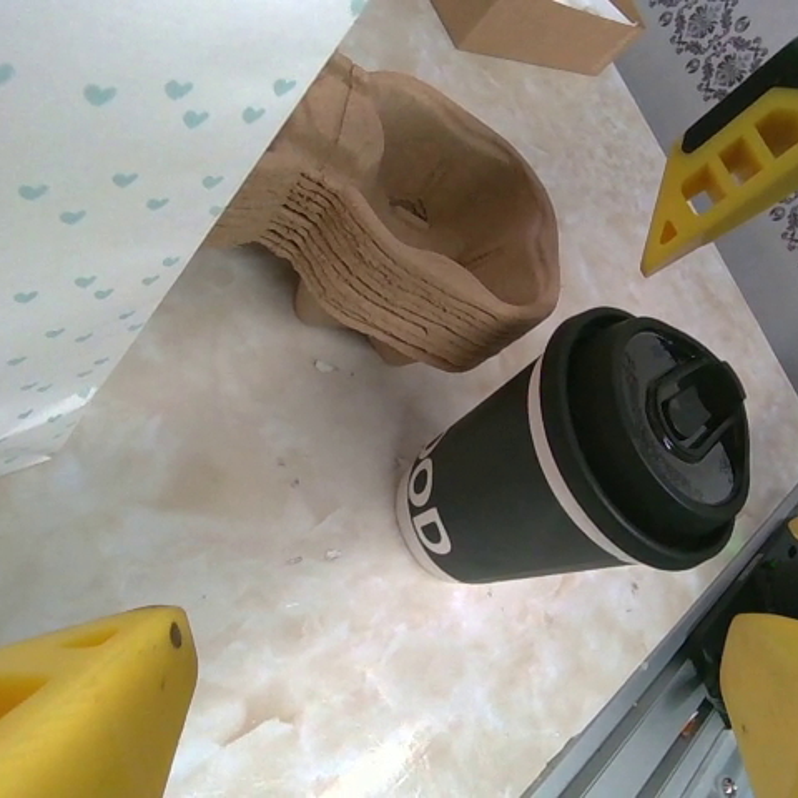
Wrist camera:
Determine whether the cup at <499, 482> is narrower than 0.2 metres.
Yes.
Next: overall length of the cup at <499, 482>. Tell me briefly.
At its longest, the cup at <499, 482> measures roughly 0.123 metres.
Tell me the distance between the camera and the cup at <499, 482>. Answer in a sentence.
From the lens, the cup at <499, 482> is about 0.217 metres away.
